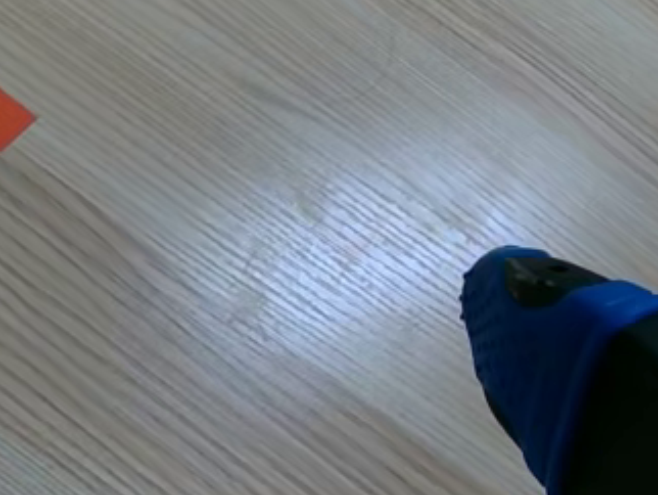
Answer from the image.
(1) Which object, the surface at column 642, row 471 or the surface at column 426, row 13, has more distance to the camera?
Solution: the surface at column 426, row 13
(2) Has the surface at column 184, row 453 got more than 0.6 meters of space between it and the camera?
Solution: no
(3) Which one is farther, camera-wise: the surface at column 620, row 338 or the surface at column 131, row 121?
Solution: the surface at column 131, row 121
(4) What's the depth to the surface at column 591, row 78?
Solution: approximately 0.392 meters
